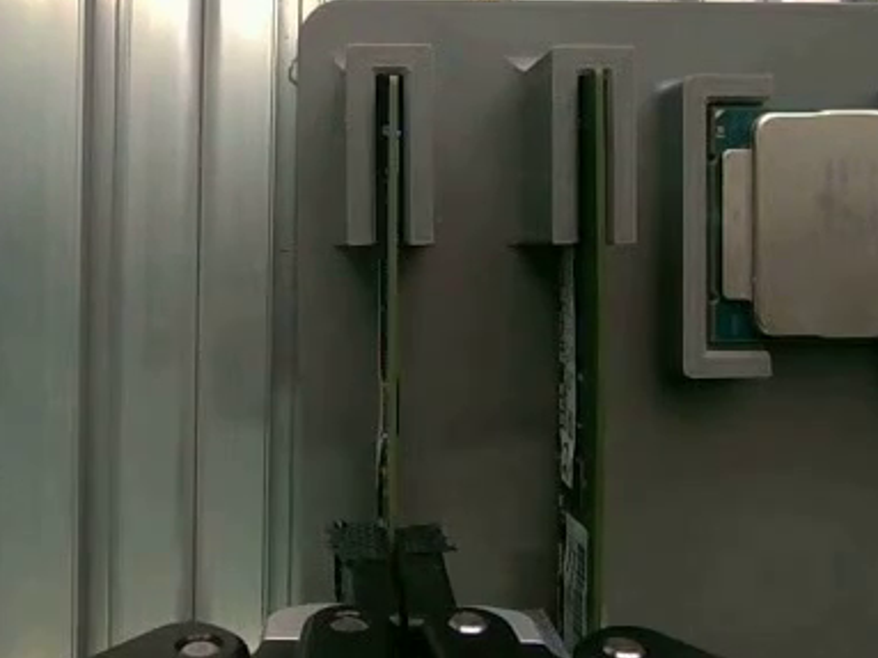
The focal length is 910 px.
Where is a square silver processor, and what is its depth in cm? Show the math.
Pixel: (849, 202)
Opposite edges: (850, 111), (850, 335)
Size in pixels = 335 − 111 = 224 px
Real size ≈ 4.3 cm
Depth = focal length × real size ÷ size in pixels = 910 × 4.3 ÷ 224 = 17.5 cm
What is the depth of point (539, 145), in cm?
16.7
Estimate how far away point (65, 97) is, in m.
0.19
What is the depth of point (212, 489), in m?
0.19
